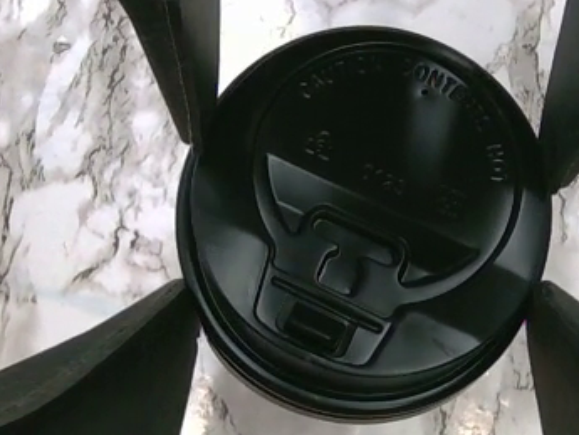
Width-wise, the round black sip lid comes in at 8 centimetres.
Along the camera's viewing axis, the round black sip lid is 14 centimetres out.
